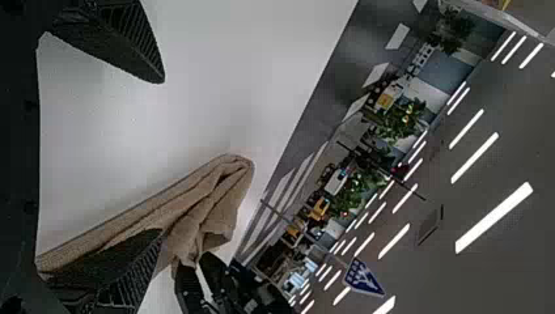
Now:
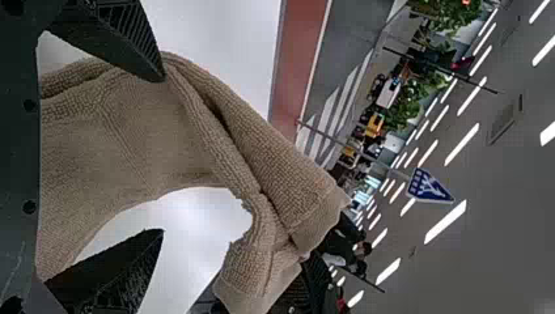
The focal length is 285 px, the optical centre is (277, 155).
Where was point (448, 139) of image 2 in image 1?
[383, 233]
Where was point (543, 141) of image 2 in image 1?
[458, 250]
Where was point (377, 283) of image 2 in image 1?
out of view
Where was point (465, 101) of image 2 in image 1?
[399, 201]
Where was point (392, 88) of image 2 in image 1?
[339, 177]
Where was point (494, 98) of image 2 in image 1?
[422, 204]
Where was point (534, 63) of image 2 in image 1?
[452, 181]
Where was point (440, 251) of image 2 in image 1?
out of view
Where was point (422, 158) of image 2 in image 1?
[358, 248]
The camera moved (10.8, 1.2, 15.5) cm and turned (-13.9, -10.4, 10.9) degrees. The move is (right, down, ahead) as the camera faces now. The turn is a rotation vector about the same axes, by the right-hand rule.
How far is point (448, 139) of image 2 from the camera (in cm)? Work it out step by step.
In image 1: (383, 233)
Lens distortion: small
Corrected for the turn = (383, 233) rotated by (13.9, 10.4, -10.9) degrees = (450, 138)
Shift in x = 450 - 448 = 2 px, too small to triangulate
Depth by eye ≈ 637.6 cm
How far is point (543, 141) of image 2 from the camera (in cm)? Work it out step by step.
In image 1: (458, 250)
Lens distortion: small
Corrected for the turn = (458, 250) rotated by (13.9, 10.4, -10.9) degrees = (542, 142)
Shift in x = 542 - 543 = -1 px, too small to triangulate
Depth by eye ≈ 333.2 cm
